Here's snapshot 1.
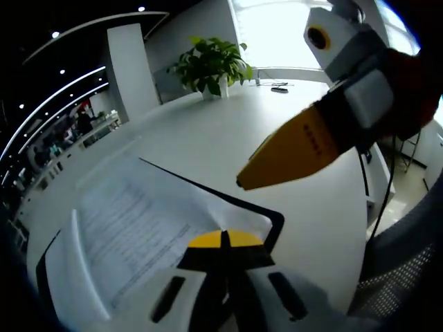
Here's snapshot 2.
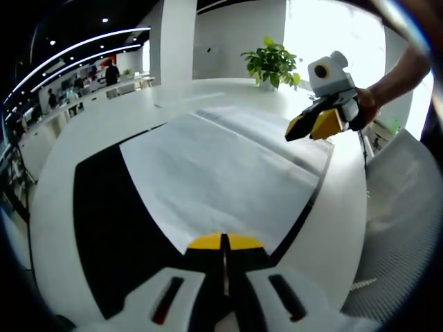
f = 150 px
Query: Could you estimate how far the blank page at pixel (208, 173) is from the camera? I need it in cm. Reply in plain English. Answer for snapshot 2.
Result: Maybe 18.1 centimetres.
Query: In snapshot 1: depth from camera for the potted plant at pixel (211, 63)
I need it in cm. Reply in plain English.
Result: The potted plant at pixel (211, 63) sits about 48.6 centimetres away.
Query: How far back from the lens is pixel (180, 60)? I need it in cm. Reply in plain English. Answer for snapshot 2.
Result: I'd say 219.1 centimetres.
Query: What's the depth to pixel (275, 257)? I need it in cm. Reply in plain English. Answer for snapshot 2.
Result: Somewhere near 10.4 centimetres.
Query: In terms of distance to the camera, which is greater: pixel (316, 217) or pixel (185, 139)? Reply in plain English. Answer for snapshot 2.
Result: Pixel (185, 139) is further.
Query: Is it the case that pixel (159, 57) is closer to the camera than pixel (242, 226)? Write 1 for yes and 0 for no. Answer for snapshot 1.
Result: 0
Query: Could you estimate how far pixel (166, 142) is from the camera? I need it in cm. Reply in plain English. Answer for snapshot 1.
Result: Maybe 33.2 centimetres.
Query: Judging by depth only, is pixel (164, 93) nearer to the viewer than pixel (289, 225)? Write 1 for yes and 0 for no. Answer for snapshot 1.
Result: 0
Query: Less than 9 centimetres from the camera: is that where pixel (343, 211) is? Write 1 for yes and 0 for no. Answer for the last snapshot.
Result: 0
